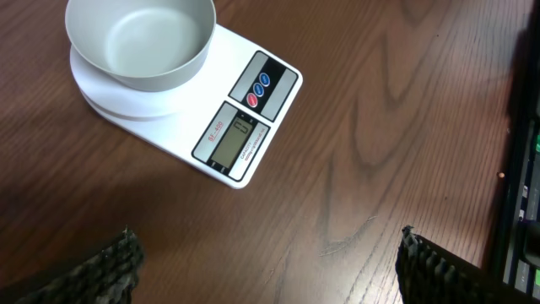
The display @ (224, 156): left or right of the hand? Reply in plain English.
The lateral correction needed for the display @ (224, 156) is to the left.
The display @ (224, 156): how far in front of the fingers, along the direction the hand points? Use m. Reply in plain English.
Along where the gripper points, the separation between its tips and the display @ (224, 156) is 0.172 m.
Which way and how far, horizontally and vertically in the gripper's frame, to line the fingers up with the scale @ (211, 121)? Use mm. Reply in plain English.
To line the gripper up with the scale @ (211, 121) in its own frame, it should move 61 mm to the left and 22 mm down.
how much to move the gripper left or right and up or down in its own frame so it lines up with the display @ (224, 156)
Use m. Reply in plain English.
To center the display @ (224, 156) on the tool axis, the gripper moves 0.047 m to the left and 0.052 m down.
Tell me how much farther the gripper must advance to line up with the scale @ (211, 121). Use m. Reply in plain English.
Ignoring sideways offset, the scale @ (211, 121) is ahead of the fingertips along the gripper's axis by 0.192 m.
